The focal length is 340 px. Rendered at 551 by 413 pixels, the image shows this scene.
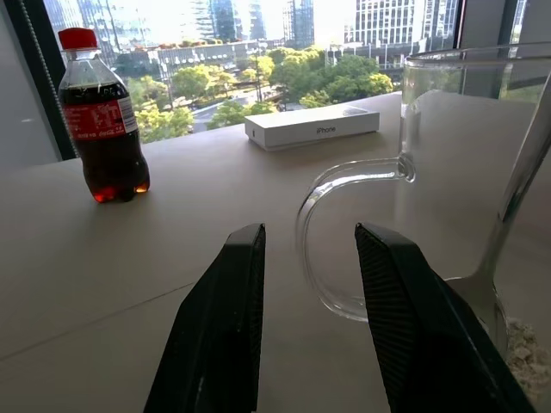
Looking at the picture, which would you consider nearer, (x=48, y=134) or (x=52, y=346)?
(x=52, y=346)

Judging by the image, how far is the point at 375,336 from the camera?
81 millimetres

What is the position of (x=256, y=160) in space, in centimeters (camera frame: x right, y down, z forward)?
(-2.8, -5.3, 41.1)

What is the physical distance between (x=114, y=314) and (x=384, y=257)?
164mm

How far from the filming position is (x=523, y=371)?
0.385 feet

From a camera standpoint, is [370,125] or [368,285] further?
[370,125]

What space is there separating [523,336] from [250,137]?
16.06 inches

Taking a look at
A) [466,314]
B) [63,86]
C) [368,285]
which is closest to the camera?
[466,314]

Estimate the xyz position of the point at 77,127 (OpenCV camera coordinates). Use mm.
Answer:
(-180, -68, 298)

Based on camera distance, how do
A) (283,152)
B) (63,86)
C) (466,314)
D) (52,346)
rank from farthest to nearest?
(283,152) → (63,86) → (52,346) → (466,314)

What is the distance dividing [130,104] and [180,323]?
12.05 inches

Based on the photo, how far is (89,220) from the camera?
300 millimetres

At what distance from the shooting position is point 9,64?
592mm

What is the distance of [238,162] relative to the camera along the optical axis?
41.1 centimetres

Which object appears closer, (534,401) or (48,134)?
(534,401)

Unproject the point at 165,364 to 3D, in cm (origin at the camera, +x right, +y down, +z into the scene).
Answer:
(-2.1, 2.9, 6.1)

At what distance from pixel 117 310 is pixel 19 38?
657 mm

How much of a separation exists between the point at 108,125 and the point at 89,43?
7.2 cm

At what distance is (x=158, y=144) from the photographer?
1.689 feet

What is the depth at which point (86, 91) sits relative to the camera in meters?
0.290

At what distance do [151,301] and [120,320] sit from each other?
0.060ft

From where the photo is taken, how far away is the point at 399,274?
0.229 feet

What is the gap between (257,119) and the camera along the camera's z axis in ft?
1.598
